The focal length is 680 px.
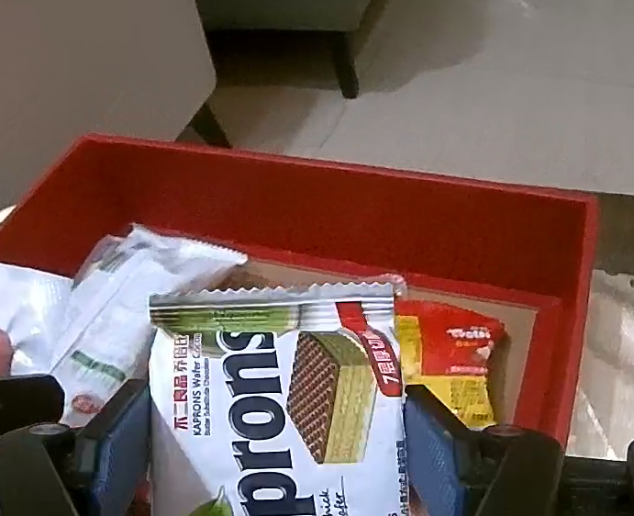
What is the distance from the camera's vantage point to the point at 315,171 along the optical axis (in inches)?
13.06

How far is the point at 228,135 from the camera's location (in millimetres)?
944

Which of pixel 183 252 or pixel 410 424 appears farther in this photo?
pixel 183 252

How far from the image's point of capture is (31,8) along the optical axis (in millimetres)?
516

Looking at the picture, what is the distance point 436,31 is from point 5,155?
77.3 cm

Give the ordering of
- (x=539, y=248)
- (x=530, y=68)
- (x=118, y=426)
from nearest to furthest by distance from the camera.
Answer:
(x=118, y=426) < (x=539, y=248) < (x=530, y=68)

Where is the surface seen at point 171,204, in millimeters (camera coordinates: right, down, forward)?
(-84, -31, 387)

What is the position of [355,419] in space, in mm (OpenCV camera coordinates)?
(7, 30, 126)

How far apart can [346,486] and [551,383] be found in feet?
0.62

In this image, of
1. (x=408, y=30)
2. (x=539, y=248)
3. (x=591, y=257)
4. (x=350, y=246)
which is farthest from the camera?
(x=408, y=30)

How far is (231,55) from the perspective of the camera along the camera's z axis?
1.09 meters

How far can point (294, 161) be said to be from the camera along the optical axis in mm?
336

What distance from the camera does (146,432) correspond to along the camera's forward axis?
12.3 centimetres

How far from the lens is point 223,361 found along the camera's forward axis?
13.2 cm

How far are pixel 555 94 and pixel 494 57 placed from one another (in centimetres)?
13.4

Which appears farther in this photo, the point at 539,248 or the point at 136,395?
the point at 539,248

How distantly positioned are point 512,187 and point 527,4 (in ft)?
3.15

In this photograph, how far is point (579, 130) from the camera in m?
0.86

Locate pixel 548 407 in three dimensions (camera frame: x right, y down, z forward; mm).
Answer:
(97, 62, 270)

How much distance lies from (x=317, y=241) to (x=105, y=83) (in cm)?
37.5

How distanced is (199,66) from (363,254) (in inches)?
20.17

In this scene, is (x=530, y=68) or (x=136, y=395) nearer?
(x=136, y=395)

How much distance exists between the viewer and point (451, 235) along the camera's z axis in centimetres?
32.9
